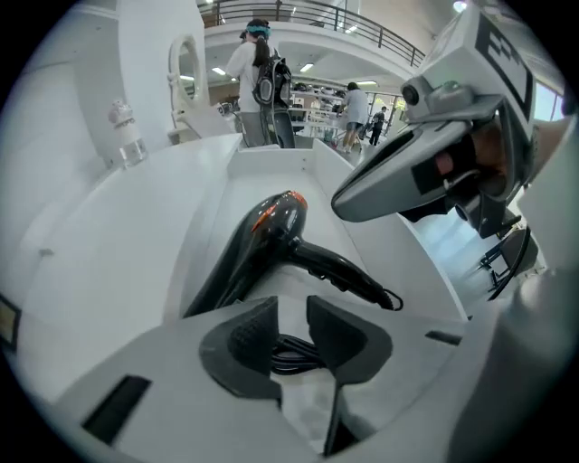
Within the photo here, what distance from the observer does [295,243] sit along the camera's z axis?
171 mm

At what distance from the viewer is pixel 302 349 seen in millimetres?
134

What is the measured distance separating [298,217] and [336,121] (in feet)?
13.304

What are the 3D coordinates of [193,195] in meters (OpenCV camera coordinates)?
(-0.107, -0.039, 0.130)

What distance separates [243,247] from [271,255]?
3.4 cm

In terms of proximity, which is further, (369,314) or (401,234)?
(401,234)

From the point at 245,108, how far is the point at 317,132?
3.005m

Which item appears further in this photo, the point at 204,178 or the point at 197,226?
the point at 204,178

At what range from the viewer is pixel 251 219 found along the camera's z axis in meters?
0.166

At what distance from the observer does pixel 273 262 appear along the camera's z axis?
0.535 feet

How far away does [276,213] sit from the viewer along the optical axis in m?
0.168

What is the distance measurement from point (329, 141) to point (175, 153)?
12.878ft

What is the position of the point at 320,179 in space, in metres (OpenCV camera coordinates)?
(0.092, -0.157, 0.398)

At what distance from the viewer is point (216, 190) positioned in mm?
297

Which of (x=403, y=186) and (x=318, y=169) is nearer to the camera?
(x=403, y=186)

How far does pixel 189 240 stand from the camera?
98 millimetres

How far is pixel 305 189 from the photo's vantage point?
0.385m
